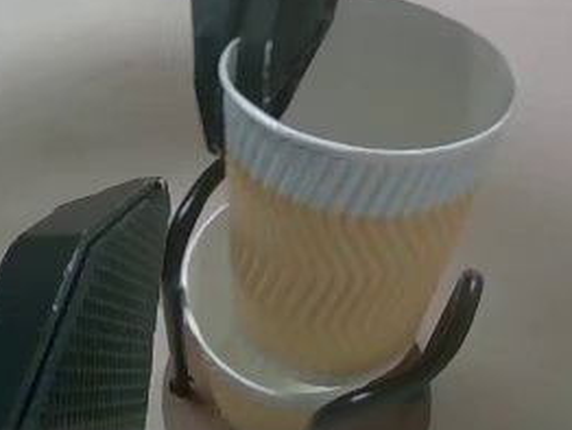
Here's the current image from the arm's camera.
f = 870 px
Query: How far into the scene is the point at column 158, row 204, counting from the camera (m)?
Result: 0.100 m
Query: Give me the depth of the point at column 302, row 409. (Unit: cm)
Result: 26.5 cm
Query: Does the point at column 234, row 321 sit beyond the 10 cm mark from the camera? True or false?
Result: true
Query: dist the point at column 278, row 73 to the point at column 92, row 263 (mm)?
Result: 128 mm
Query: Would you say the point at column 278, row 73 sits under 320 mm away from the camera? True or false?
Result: true
